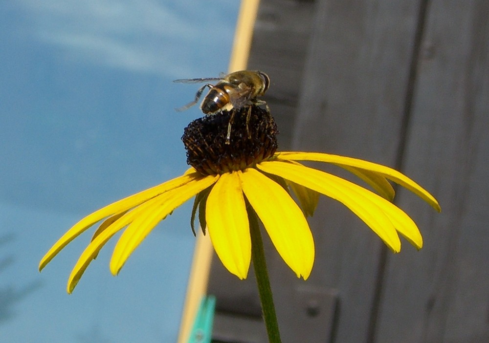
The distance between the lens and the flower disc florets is 179 millimeters.
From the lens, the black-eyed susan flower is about 157 millimeters away.
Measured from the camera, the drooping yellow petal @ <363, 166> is 162 millimeters away.
